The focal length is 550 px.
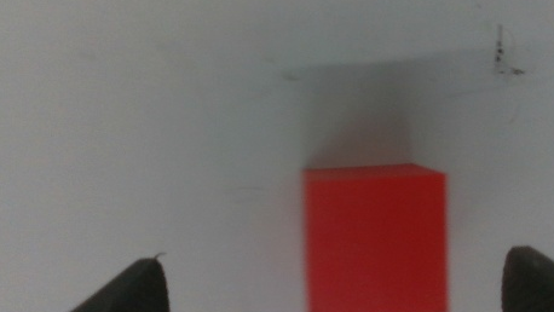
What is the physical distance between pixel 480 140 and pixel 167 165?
13.2 centimetres

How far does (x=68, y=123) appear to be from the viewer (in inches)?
9.13

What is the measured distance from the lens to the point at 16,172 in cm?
23.4

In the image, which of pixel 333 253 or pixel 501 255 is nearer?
pixel 333 253

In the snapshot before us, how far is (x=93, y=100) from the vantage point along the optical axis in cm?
23.1

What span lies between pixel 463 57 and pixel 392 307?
111mm

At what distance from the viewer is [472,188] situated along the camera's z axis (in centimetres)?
22.9

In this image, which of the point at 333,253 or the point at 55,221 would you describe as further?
the point at 55,221

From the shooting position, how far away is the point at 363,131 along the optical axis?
0.228 meters

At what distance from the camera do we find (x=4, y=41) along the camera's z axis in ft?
0.757

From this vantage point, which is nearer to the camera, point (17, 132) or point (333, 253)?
point (333, 253)

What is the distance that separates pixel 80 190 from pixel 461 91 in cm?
16.4

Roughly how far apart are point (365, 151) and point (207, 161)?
6.6cm

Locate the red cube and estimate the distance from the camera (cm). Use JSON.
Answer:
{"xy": [376, 246], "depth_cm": 17.5}

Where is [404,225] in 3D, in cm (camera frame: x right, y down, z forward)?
(4.1, 2.3, 17.5)

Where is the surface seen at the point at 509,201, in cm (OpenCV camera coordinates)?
(10.0, 2.0, 22.8)

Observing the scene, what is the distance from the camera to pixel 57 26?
0.754ft

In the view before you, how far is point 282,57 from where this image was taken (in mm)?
228
